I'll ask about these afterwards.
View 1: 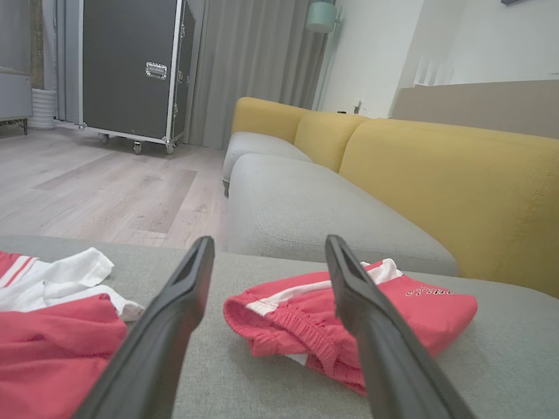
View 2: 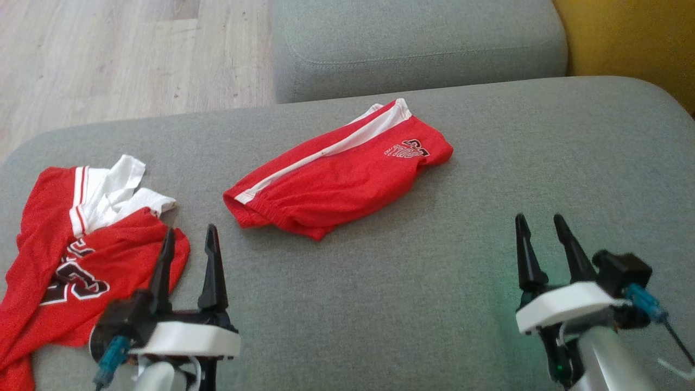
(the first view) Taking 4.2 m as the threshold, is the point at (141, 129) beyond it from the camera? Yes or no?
No.

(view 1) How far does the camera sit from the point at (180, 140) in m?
~3.39 m.

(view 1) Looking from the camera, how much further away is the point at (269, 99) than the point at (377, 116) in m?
~1.46 m.

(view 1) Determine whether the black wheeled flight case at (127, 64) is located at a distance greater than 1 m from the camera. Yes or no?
Yes.

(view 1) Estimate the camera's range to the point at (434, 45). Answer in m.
~1.76 m.

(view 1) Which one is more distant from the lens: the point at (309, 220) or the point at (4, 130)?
The point at (4, 130).

